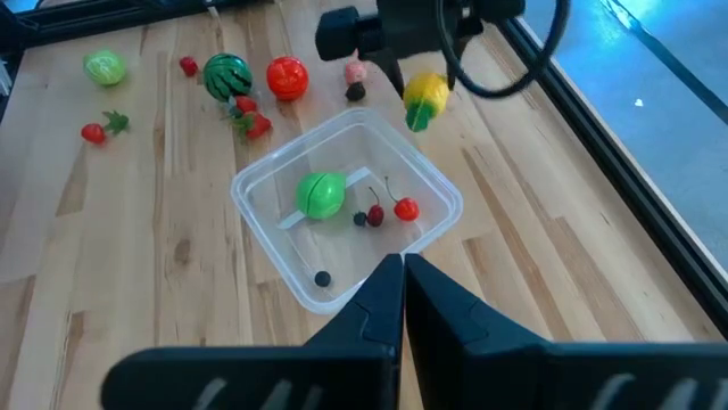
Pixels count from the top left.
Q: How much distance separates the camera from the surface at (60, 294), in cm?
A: The surface at (60, 294) lies at roughly 37.8 cm from the camera.
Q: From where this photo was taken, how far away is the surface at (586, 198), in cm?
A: The depth of the surface at (586, 198) is 40.2 cm.
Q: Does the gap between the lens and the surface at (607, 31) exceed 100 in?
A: no
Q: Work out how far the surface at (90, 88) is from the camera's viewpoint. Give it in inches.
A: Measured from the camera, the surface at (90, 88) is 21.1 in away.
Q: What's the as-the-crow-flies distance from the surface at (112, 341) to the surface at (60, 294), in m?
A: The estimated distance from the surface at (60, 294) to the surface at (112, 341) is 0.086 m.
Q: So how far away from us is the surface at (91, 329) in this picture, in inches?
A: The distance from the camera to the surface at (91, 329) is 14.1 in.
